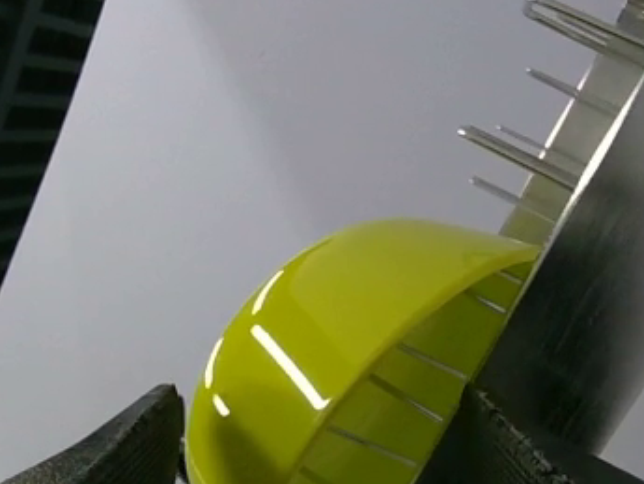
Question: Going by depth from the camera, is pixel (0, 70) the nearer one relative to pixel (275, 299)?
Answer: no

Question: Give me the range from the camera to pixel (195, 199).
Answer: 94.4 cm

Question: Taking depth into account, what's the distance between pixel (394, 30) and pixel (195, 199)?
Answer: 32.1 cm

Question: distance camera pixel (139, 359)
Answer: 99.8 cm

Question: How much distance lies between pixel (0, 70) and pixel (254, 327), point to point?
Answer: 289.8 cm

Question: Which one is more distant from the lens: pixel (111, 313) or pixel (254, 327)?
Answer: pixel (111, 313)

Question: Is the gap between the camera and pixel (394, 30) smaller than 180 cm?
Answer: yes

